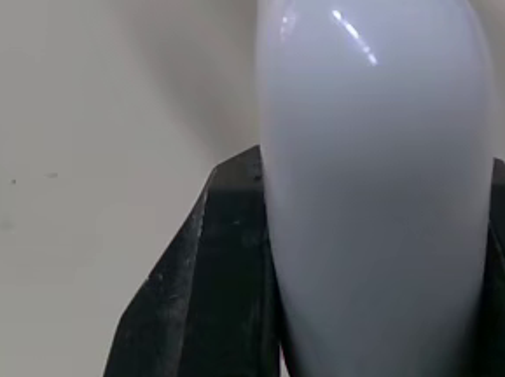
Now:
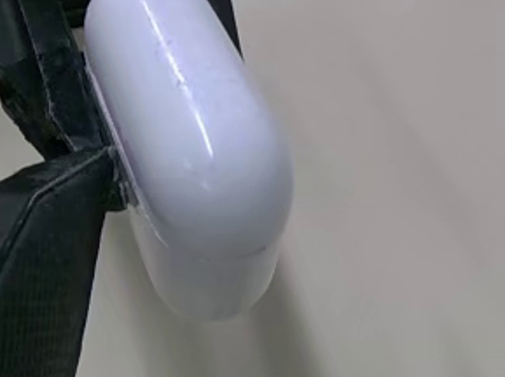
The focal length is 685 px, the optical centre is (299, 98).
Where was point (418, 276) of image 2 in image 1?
hidden
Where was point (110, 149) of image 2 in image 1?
on the gripper
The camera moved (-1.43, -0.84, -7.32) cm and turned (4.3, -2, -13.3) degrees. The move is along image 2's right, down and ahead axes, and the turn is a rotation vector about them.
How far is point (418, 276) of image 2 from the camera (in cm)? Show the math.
Match in image 1: hidden, so can't triangulate
Estimated depth ≈ 24.5 cm
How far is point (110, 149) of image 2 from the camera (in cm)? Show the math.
Match in image 1: it moves with the camera, so can't triangulate
Estimated depth ≈ 9.0 cm
